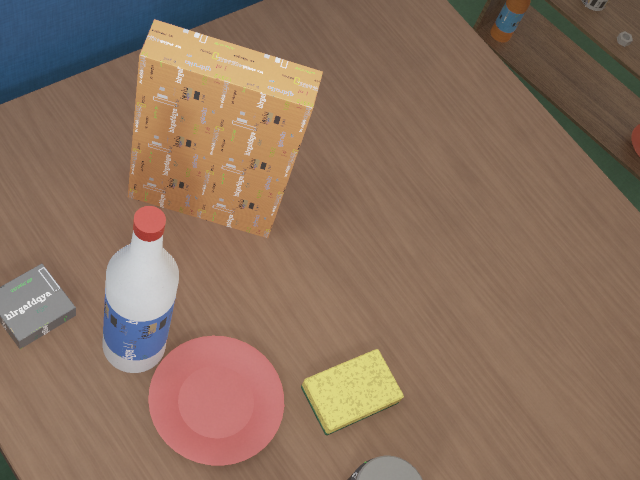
Taking depth into account, the plate at pixel (216, 400) and the box at pixel (33, 306) are 0.24 meters apart.
The bottle at pixel (139, 296) is at a depth of 0.97 meters.
The box at pixel (33, 306) lies at roughly 1.12 meters from the camera.
The distance between the lens and the sponge at pixel (351, 391) is 1.16 meters.
The segment joining the bottle at pixel (139, 296) and the sponge at pixel (351, 391) has a length of 0.32 meters.
